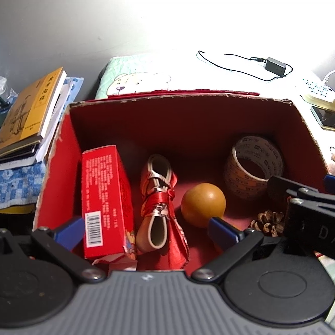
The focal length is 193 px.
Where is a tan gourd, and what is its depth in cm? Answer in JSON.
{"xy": [203, 205], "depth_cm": 20.8}
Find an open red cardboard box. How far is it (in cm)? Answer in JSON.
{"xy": [58, 165], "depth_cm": 18.0}
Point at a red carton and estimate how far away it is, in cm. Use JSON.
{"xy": [104, 201], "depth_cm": 19.0}
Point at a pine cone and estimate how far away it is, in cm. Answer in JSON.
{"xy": [269, 223], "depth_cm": 20.3}
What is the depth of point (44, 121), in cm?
34.4
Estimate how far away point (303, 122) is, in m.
0.172
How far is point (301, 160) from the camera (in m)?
0.185
